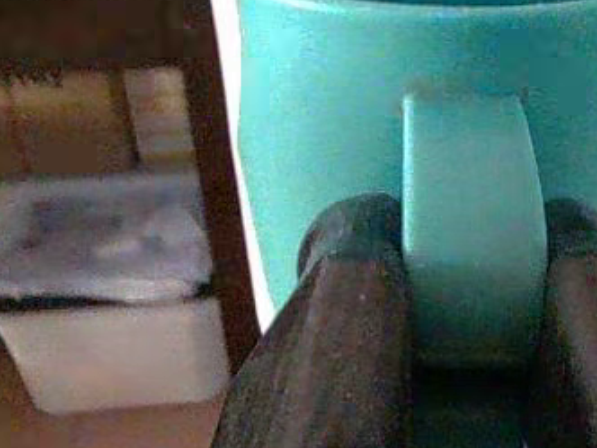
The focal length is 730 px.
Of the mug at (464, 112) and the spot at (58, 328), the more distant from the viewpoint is the spot at (58, 328).
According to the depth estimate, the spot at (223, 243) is 32.1 inches from the camera.
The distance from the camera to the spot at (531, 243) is 2.9 inches.
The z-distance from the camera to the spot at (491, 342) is 3.0 inches.
